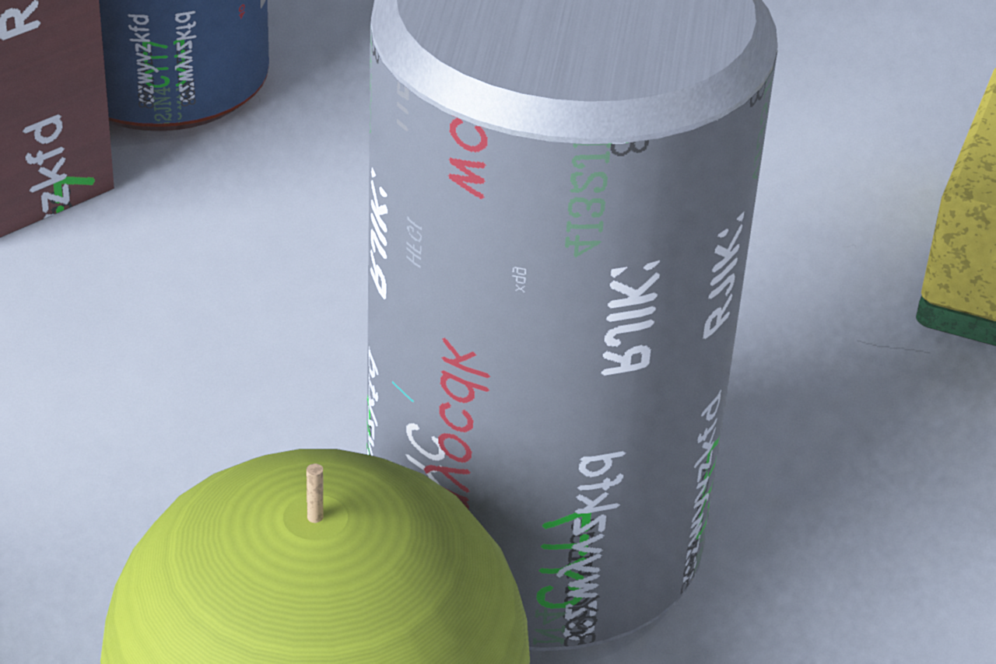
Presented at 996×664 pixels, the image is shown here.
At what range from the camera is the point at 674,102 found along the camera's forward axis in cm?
33.2

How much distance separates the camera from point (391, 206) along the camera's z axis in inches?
14.04

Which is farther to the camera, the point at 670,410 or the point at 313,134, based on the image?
the point at 313,134

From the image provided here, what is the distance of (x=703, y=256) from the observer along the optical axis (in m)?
0.35

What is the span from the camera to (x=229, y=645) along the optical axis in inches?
12.88

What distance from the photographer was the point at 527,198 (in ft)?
1.10

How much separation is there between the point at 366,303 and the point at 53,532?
0.309ft

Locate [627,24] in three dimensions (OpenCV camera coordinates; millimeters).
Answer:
(21, -49, 346)

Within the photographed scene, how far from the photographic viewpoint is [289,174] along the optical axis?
52.0 cm

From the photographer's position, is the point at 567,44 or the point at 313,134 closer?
the point at 567,44

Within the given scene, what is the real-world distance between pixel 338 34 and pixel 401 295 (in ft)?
0.71

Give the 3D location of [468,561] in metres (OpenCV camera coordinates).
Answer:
(-0.005, 0.036, 0.344)

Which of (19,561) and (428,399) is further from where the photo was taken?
(19,561)

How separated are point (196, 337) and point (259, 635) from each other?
0.507ft

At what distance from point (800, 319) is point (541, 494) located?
0.424 feet

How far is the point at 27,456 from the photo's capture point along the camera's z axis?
1.445 ft

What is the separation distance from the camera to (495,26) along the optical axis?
0.34 m

